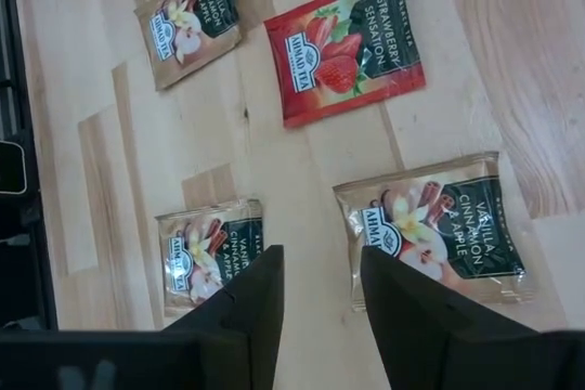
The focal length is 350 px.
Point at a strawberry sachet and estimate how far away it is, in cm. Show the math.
Position in the image: (347, 59)
Opposite edges: (277, 71), (412, 35)
Span in pixels = sqrt((412 - 277)**2 + (71 - 35)**2) = 140 px
Actual span ~ 7.2 cm
Depth = focal length * actual span / span in pixels = 350 * 7.2 / 140 = 18.0 cm
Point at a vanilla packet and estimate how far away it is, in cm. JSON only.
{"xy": [191, 30], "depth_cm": 22.5}
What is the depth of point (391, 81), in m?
0.174
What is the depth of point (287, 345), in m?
0.191
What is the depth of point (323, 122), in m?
0.190
